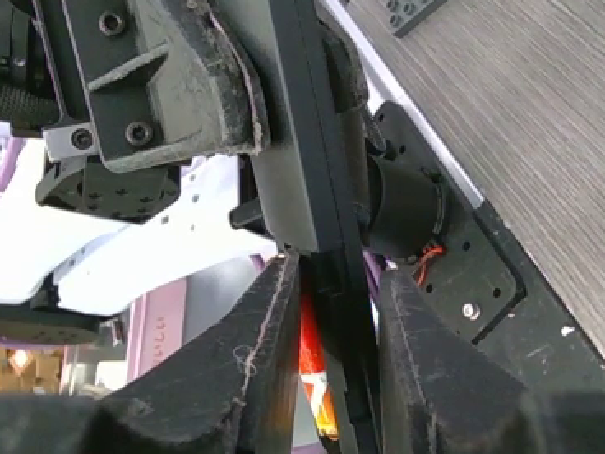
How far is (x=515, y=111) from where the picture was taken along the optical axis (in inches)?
17.62

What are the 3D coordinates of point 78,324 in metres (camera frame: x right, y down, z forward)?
(-0.162, 0.071, 0.534)

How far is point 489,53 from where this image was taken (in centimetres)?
47.5

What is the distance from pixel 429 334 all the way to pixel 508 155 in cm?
36.7

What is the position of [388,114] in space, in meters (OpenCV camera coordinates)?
(0.067, -0.087, 0.540)

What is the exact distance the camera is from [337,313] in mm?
136

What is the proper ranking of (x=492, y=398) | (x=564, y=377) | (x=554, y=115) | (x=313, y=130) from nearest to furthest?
(x=492, y=398)
(x=313, y=130)
(x=564, y=377)
(x=554, y=115)

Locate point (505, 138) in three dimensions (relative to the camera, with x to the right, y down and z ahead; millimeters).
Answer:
(132, -57, 451)

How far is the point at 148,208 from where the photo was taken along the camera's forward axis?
359 millimetres

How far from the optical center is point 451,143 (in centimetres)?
48.9

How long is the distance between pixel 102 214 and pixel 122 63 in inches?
7.12

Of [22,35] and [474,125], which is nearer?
[22,35]

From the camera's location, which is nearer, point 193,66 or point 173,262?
point 193,66

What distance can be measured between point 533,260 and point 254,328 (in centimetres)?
34.6

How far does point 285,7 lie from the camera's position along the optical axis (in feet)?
0.403

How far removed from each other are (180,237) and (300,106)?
0.334 m

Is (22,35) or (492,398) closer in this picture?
(492,398)

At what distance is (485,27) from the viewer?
18.92 inches

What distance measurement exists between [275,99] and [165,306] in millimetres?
647

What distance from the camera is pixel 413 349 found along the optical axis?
3.81 inches

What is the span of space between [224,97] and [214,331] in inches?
1.74

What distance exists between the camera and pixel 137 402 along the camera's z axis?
0.255 ft

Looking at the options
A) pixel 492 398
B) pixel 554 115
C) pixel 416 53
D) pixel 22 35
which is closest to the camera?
pixel 492 398
